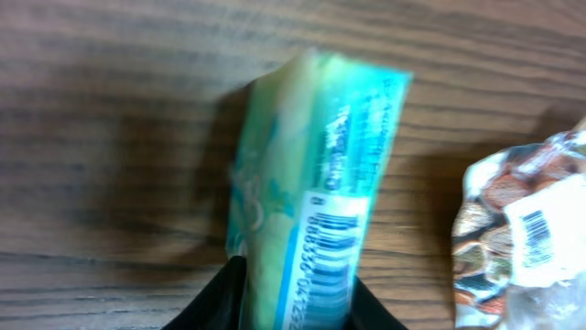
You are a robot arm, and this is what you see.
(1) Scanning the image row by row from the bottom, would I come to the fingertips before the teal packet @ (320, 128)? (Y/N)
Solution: Y
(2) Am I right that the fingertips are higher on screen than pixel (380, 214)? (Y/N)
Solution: N
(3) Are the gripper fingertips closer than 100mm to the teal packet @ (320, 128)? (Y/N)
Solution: Y
